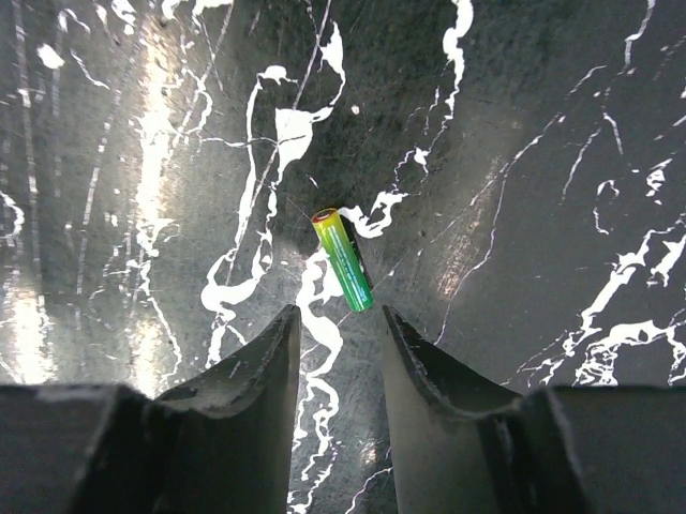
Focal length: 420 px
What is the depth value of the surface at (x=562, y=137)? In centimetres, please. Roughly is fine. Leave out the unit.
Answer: 15
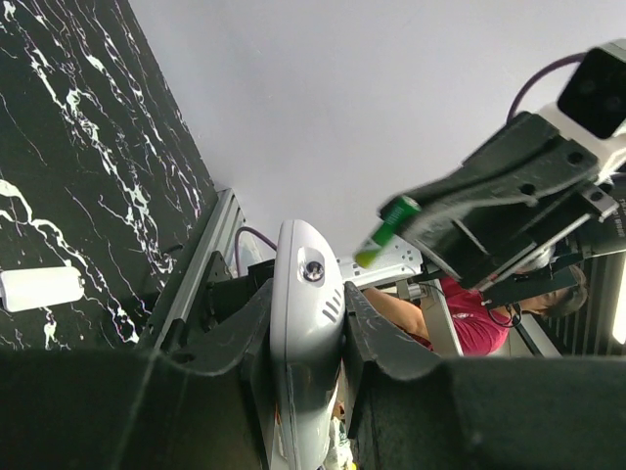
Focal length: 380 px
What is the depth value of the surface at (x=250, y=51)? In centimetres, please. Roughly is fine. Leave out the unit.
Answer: 64
